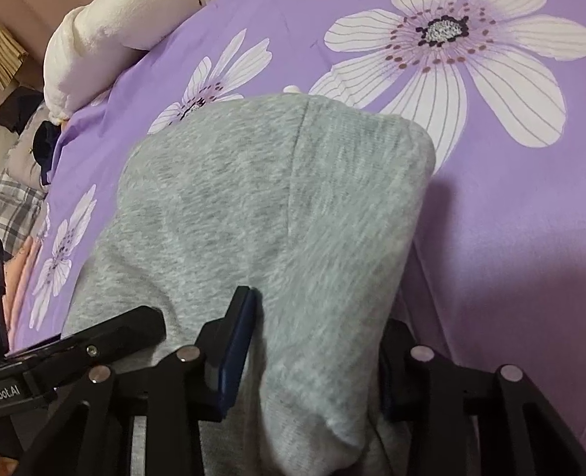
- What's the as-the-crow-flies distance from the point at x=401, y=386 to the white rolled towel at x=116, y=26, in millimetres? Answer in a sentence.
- In the real scene, the point at x=401, y=386 and the white rolled towel at x=116, y=26 are separated by 570 millimeters, point to point.
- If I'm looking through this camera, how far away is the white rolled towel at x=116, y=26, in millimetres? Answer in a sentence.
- Relative to the camera, the white rolled towel at x=116, y=26 sits at a depth of 351 millimeters.
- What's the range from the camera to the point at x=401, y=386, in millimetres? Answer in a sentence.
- Looking through the camera, the point at x=401, y=386 is about 68 millimeters away.
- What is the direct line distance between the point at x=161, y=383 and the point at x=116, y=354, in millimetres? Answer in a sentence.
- The point at x=161, y=383 and the point at x=116, y=354 sit about 63 millimeters from each other.
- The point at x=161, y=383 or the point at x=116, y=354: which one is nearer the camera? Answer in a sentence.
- Weighing the point at x=161, y=383 against the point at x=116, y=354 for camera distance, the nearer is the point at x=161, y=383.
